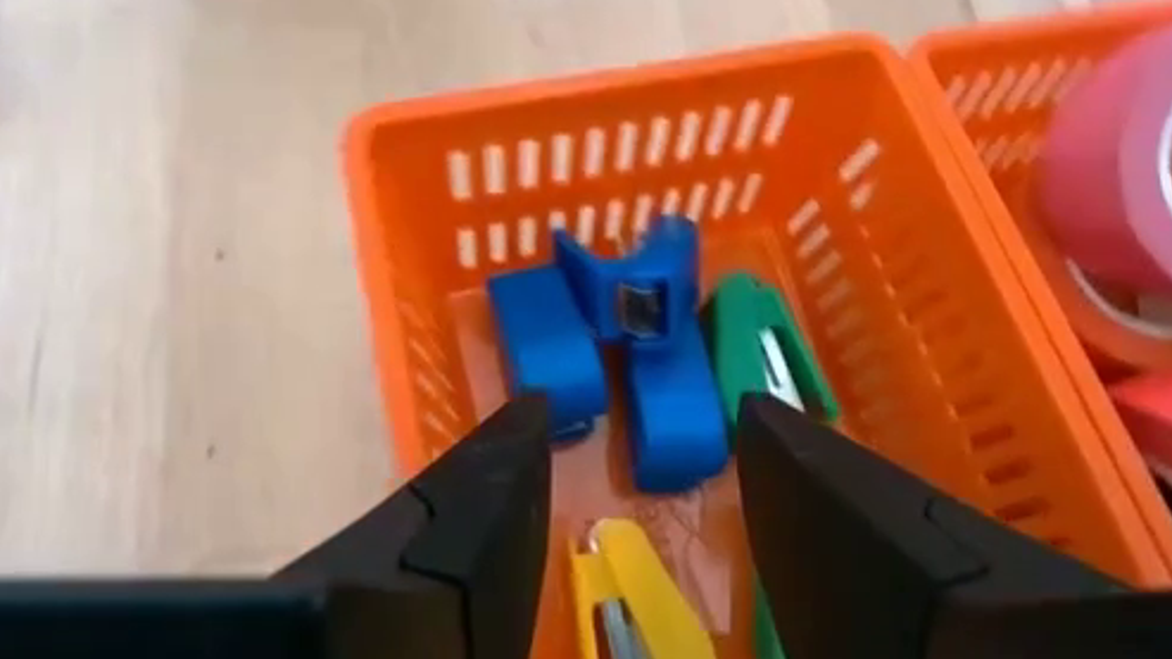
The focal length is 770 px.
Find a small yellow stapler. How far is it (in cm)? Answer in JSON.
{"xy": [662, 650], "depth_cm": 14.8}
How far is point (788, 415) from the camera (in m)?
0.096
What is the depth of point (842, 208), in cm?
17.6
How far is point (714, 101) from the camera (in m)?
0.157
